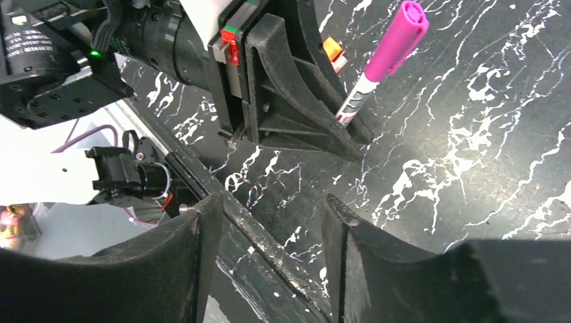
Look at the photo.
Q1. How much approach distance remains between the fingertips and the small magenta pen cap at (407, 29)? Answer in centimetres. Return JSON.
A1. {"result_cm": 4}

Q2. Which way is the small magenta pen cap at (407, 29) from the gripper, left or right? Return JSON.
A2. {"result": "right"}

